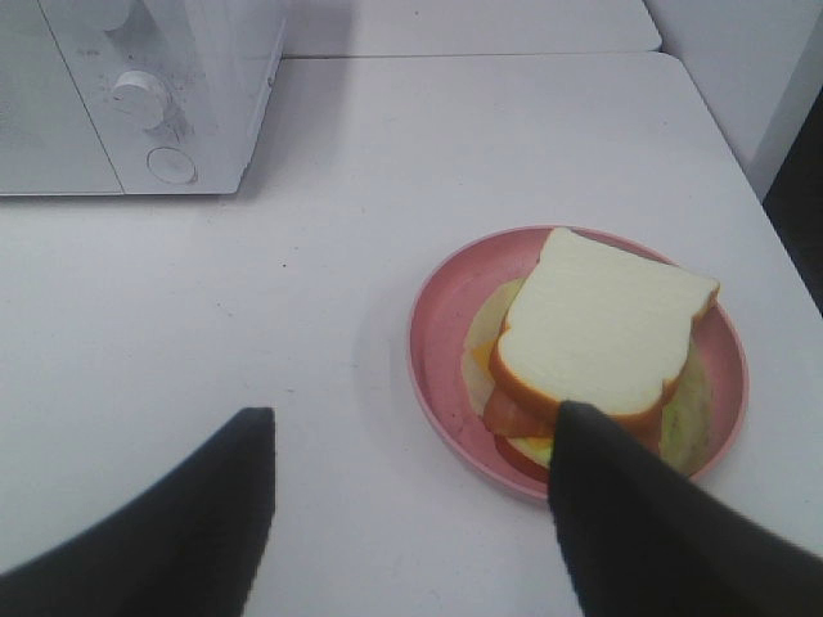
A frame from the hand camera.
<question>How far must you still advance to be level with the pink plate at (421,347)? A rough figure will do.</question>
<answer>28 centimeters from the fingertips.</answer>
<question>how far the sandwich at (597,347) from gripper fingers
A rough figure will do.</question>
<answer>27 centimeters away.</answer>
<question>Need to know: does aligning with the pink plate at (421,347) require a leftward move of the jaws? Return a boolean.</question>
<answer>false</answer>
